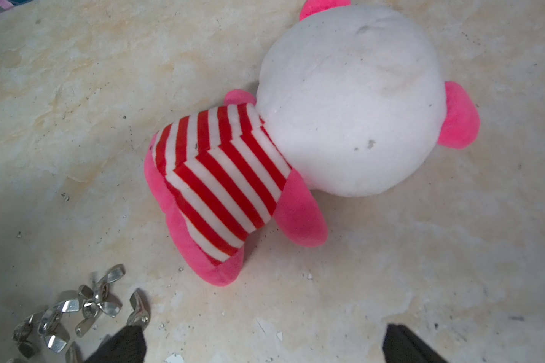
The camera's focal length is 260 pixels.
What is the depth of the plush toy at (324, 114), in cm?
13.7
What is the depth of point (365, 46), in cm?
13.0
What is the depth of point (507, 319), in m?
0.158
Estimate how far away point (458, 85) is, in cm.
14.8
